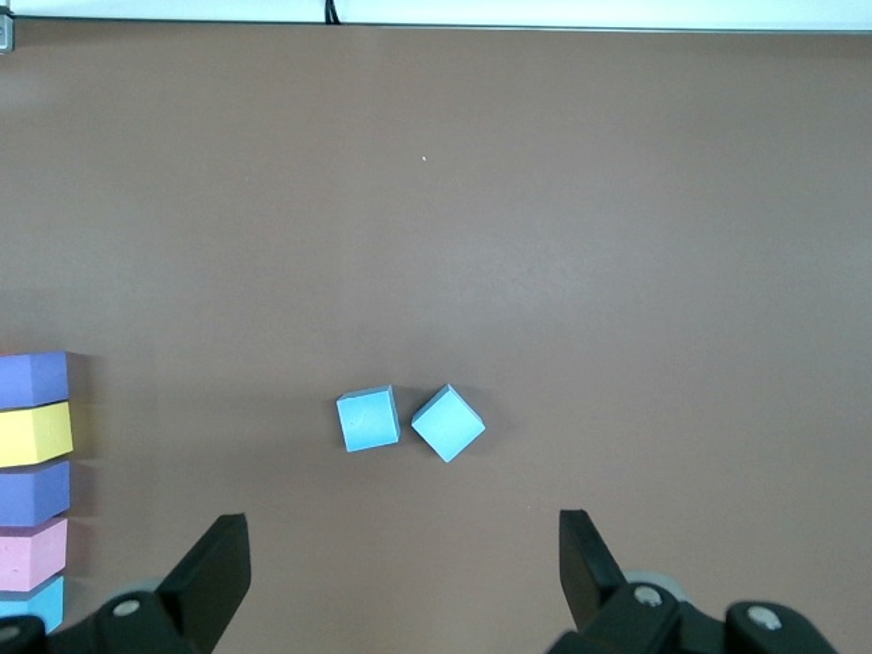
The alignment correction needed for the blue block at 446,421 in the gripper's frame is 2 cm to the right and 10 cm down.
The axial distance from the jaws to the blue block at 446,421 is 43 cm.
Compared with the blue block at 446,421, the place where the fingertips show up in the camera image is lower.
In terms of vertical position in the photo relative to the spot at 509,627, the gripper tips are further up.
